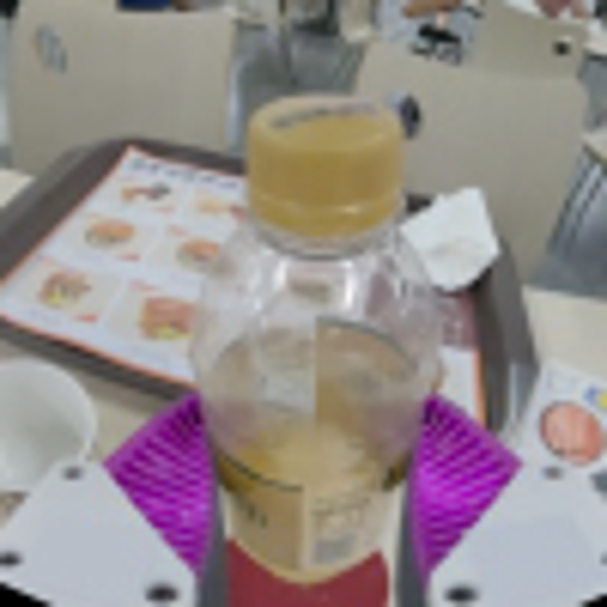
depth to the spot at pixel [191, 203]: 48.1 cm
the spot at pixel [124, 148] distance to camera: 53.1 cm
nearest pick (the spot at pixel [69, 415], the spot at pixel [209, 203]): the spot at pixel [69, 415]
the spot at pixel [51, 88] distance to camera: 66.8 cm
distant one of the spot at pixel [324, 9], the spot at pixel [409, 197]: the spot at pixel [324, 9]
